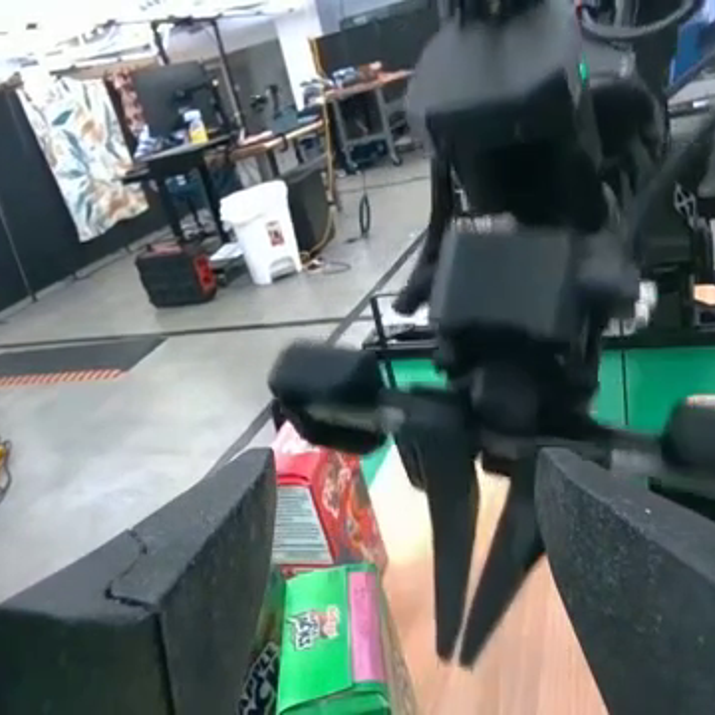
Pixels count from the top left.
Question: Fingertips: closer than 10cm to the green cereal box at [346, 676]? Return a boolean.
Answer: false

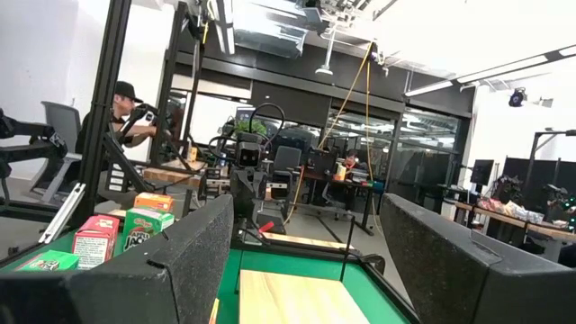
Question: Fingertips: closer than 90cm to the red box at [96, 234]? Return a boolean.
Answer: true

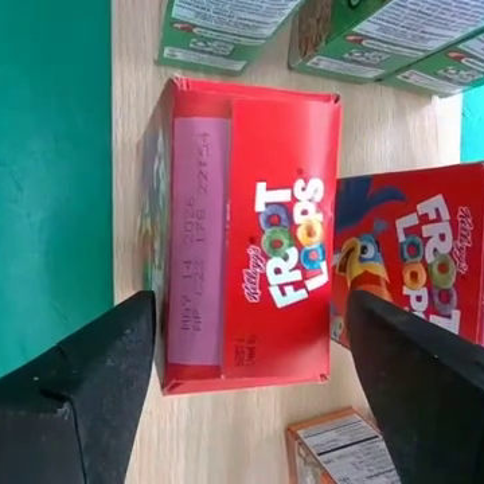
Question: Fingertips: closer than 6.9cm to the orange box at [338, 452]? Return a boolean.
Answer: false

